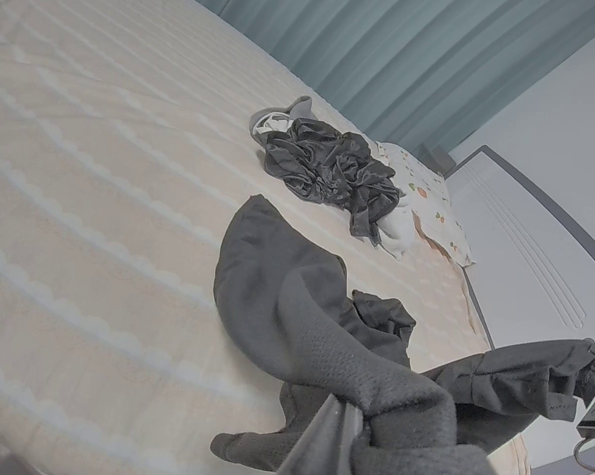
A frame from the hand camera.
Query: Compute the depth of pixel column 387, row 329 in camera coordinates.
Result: 34.6 cm
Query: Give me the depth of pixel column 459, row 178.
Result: 117.1 cm
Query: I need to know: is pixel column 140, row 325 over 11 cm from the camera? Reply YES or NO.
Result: YES
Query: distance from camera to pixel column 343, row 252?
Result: 47.0 cm
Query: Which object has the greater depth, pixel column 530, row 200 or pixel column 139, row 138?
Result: pixel column 530, row 200
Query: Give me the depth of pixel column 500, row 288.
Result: 63.9 cm
